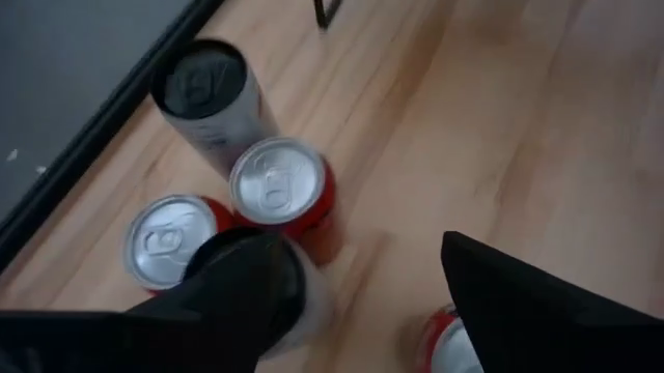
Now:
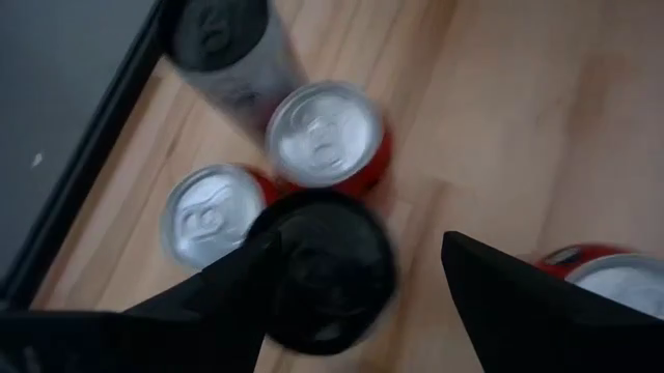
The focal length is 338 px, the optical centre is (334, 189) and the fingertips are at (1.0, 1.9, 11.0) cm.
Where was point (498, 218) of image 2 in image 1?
[429, 271]
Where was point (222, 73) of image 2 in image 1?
[199, 121]
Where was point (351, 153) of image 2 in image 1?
[297, 200]
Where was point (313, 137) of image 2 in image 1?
[269, 182]
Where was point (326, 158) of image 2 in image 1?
[276, 201]
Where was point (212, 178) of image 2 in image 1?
[178, 205]
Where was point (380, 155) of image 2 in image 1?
[320, 205]
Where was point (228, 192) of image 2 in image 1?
[190, 218]
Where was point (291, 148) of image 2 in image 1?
[248, 189]
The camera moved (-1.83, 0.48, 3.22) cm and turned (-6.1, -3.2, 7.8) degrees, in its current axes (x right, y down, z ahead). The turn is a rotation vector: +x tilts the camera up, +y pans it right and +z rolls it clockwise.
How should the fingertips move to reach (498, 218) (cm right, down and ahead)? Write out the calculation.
Match in image 1: (429, 271)
Lens distortion: small
Corrected for the turn = (429, 271) rotated by (6.1, 3.2, -7.8) degrees = (456, 220)
Parallax in x = 456 - 498 = -42 px
Pixels from centre = 456 - 334 = 122 px
Depth = (focal length * move right - pixels from centre * move ahead) / parallax = (338 * (-1.83) - 122 * 3.22) / (-42) = (-618.54 - 392.84) / (-42) = -1011.38 / (-42) = 24.1 cm
Right of the camera ≈ 11.8 cm
Down from the camera ≈ 2.0 cm
Offset = (right, down, depth) - fingertips = (11.8, 2.0, 24.1) - (1.0, 1.9, 11.0) = (10.8, 0.1, 13.1) cm
If I closed now, would that point be between the fingertips? no
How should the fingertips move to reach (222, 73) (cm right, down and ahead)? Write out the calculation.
Match in image 1: (199, 121)
Lens distortion: small
Corrected for the turn = (199, 121) rotated by (6.1, 3.2, -7.8) degrees = (207, 103)
Parallax in y = 103 - 73 = 30 px
Pixels from centre = 103 - 189 = -86 px
Depth = (focal length * move down - pixels from centre * move ahead) / parallax = (338 * 0.48 - (-86) * 3.22) / 30 = (162.24 - (-276.92)) / 30 = 439.16 / 30 = 14.6 cm
Right of the camera = (x - centre x) * depth / focal length = (222 - 334) * 14.6 / 338 = -4.8 cm
Down from the camera = (y - centre y) * depth / focal length = (73 - 189) * 14.6 / 338 = -5.0 cm
Offset = (right, down, depth) - fingertips = (-4.8, -5.0, 14.6) - (1.0, 1.9, 11.0) = (-5.8, -6.9, 3.6) cm
If I closed now, would that point be between the fingertips? no
